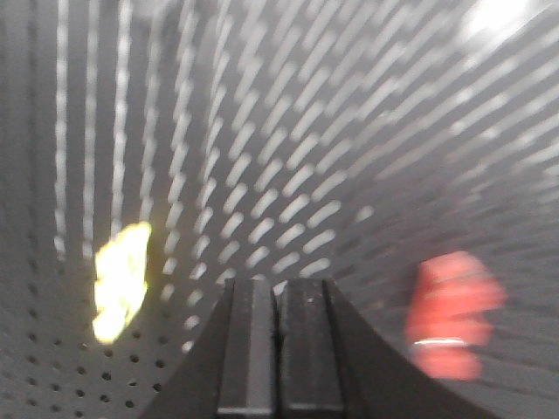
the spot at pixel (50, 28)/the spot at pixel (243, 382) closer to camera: The spot at pixel (243, 382)
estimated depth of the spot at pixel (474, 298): 21.6 centimeters
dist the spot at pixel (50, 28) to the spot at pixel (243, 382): 21.6 centimeters
